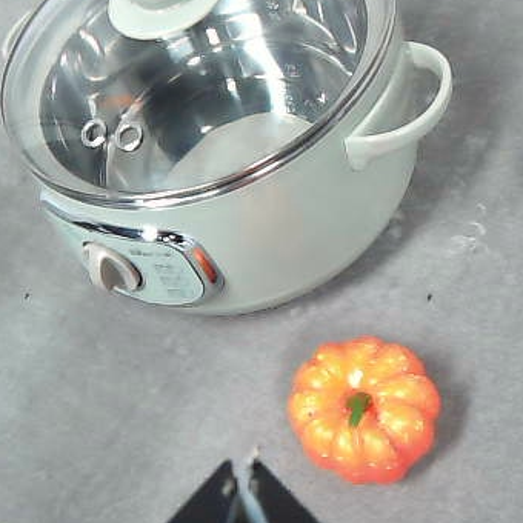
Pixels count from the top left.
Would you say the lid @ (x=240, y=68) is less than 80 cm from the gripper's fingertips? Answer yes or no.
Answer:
Yes.
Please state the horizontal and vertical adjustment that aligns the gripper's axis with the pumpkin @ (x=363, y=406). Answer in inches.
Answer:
2.5 in to the right and 3.5 in down.
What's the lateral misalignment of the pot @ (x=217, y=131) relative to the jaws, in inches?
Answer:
0.7 in to the left.
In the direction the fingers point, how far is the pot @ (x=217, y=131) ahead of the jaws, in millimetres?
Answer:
440 mm.
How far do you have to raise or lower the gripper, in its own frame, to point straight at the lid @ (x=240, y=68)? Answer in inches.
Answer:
3.0 in up.
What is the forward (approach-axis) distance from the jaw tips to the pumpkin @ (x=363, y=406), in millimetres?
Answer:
210 mm.
